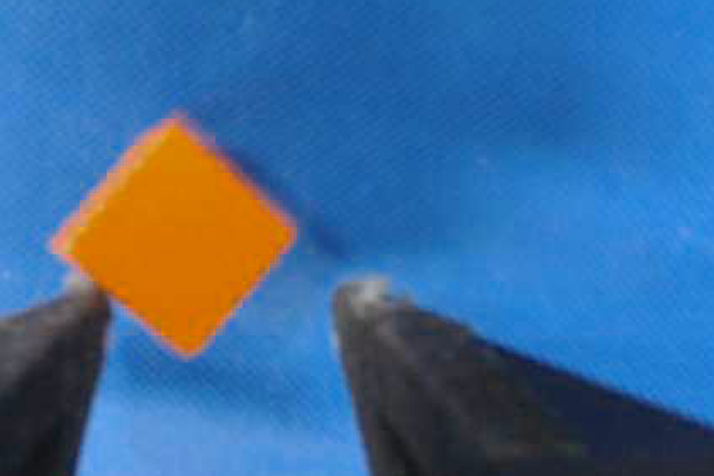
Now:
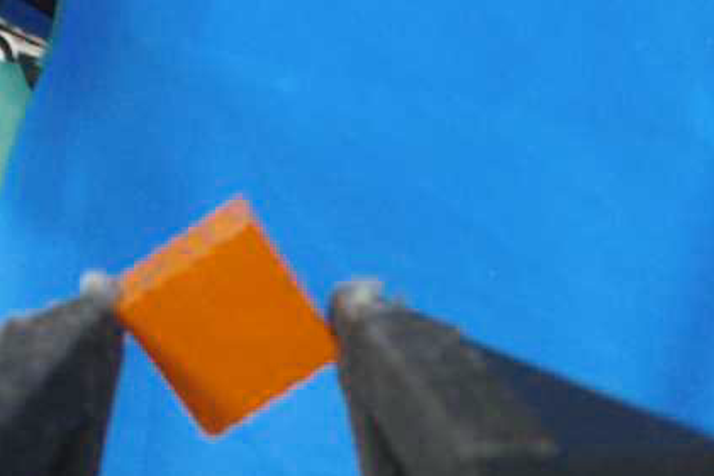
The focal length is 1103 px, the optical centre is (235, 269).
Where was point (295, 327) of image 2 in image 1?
moved
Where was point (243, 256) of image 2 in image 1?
moved
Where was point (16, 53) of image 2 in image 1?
out of view
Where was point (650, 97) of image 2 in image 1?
out of view
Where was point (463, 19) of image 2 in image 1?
out of view
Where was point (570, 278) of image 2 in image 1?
out of view
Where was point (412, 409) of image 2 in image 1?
on the gripper
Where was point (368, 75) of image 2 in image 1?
out of view
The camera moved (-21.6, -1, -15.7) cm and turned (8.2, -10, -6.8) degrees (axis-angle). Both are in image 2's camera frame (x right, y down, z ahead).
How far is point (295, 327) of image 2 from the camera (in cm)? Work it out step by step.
Same point in image 1: it moved, so can't triangulate
Depth by eye ≈ 14.6 cm
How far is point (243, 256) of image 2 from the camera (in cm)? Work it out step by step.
Same point in image 1: it moved, so can't triangulate
Depth by eye ≈ 14.2 cm
